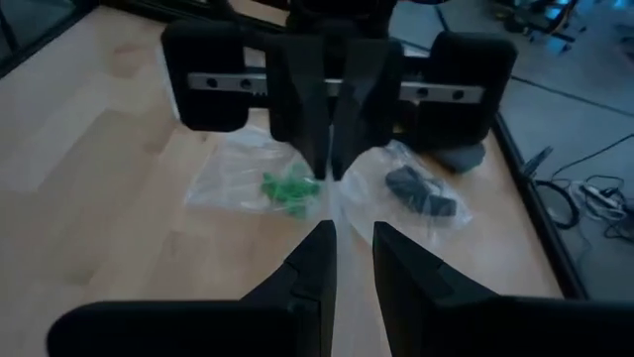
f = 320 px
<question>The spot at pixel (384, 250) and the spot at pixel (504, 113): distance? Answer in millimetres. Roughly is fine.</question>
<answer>2564 mm</answer>
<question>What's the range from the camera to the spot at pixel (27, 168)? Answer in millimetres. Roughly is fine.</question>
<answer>315 mm</answer>
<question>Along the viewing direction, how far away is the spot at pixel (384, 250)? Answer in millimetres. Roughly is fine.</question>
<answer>85 mm</answer>
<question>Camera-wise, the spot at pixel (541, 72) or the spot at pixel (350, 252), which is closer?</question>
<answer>The spot at pixel (350, 252)</answer>
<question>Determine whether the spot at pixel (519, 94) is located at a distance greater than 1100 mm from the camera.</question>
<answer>Yes</answer>
